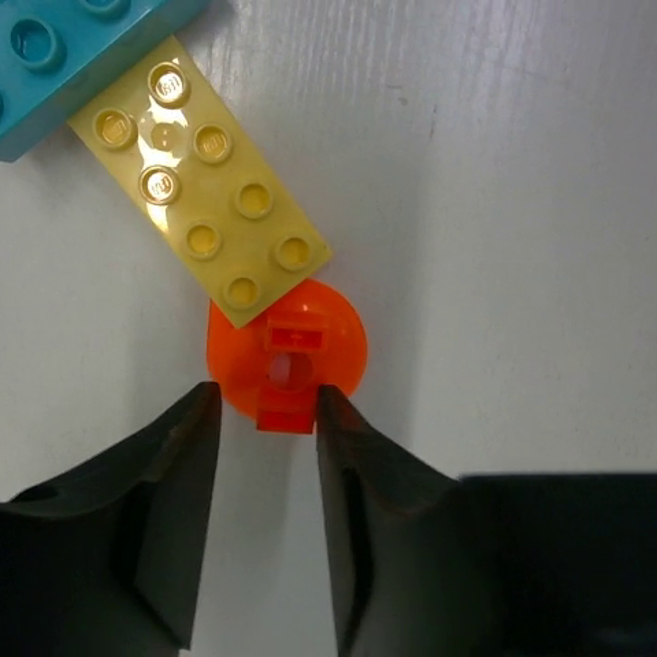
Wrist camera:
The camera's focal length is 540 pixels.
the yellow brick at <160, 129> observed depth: 12 cm.
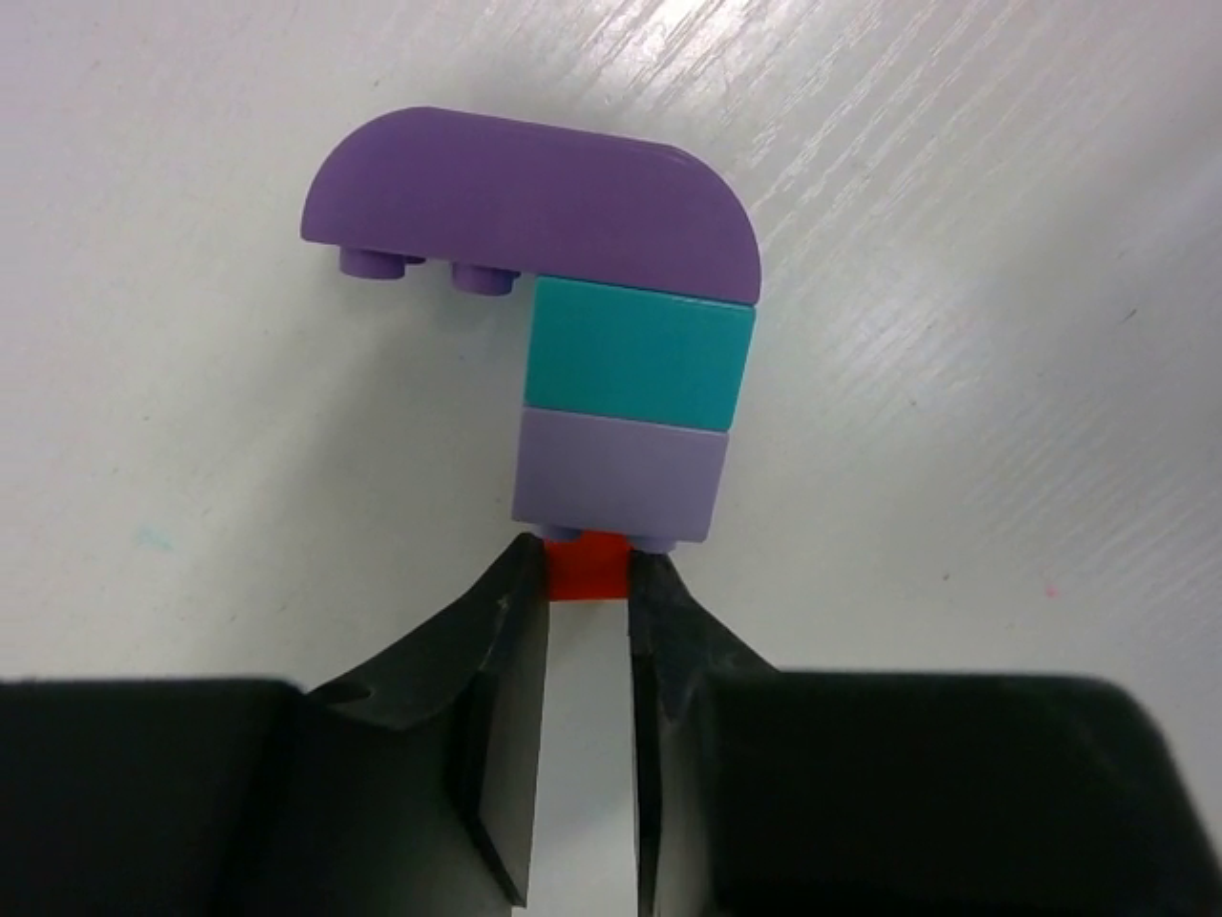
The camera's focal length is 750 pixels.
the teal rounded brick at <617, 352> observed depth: 11 cm.
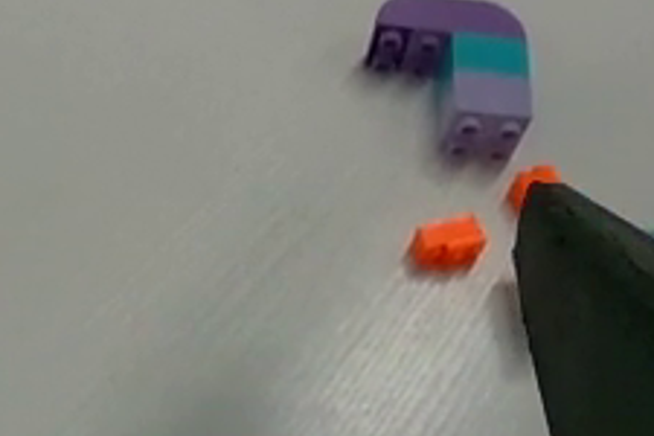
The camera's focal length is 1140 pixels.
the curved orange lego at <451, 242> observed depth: 42 cm.
